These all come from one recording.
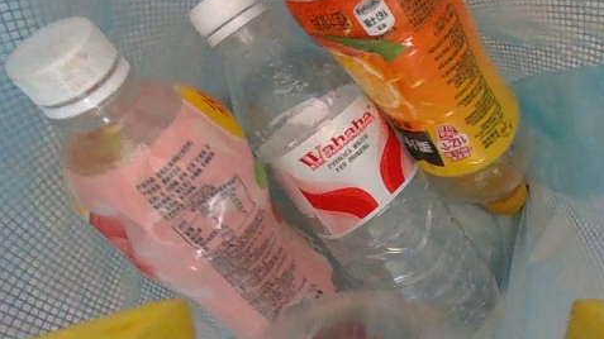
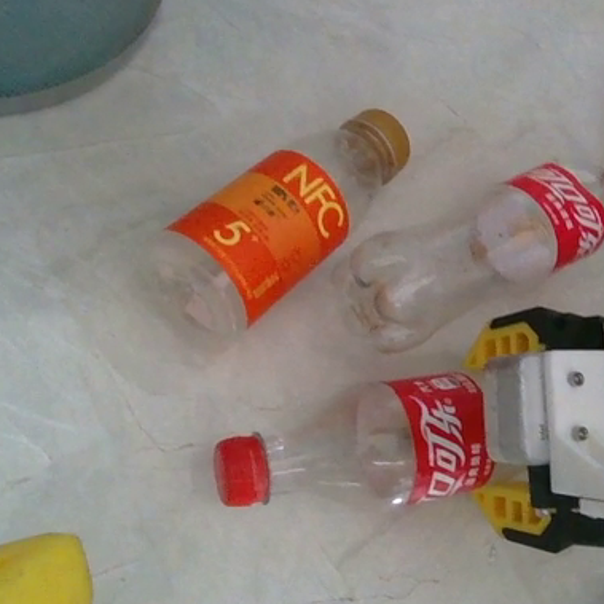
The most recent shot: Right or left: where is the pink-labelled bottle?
right
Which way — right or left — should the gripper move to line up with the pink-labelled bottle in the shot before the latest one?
left
